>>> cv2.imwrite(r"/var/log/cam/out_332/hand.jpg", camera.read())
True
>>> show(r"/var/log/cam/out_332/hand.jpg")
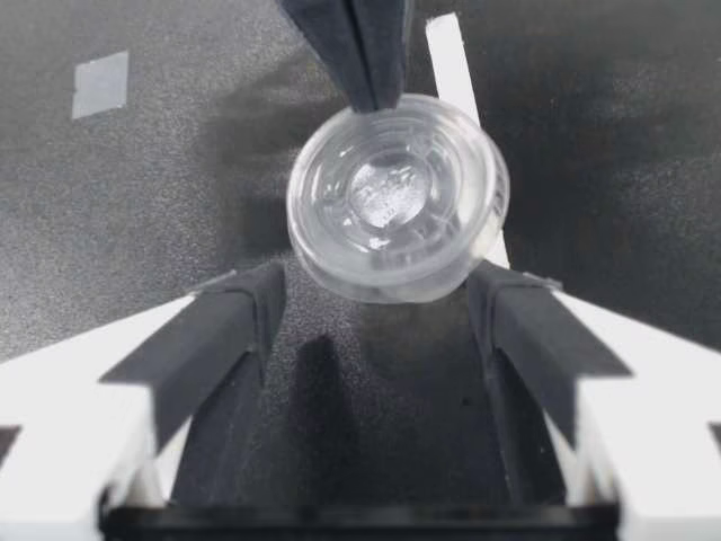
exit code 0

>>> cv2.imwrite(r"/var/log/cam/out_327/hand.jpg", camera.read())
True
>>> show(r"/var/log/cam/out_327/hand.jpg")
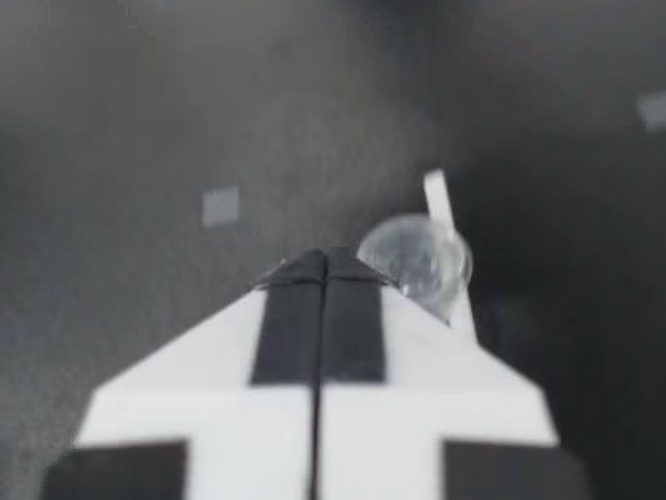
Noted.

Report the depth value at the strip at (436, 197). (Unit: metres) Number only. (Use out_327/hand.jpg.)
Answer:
0.367
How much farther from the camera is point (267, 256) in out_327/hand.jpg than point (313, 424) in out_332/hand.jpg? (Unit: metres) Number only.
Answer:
0.211
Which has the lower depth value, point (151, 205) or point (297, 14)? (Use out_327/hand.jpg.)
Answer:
point (151, 205)
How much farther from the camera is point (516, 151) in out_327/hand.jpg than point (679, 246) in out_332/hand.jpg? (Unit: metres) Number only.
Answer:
0.218
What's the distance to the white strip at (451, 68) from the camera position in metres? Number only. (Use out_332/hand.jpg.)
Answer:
0.186
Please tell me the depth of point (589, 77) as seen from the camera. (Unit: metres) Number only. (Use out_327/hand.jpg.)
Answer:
0.390
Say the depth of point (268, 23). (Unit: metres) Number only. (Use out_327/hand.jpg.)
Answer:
0.483
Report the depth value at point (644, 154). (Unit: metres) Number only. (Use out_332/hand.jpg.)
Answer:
0.164
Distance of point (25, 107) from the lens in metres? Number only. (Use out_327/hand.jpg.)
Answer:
0.495
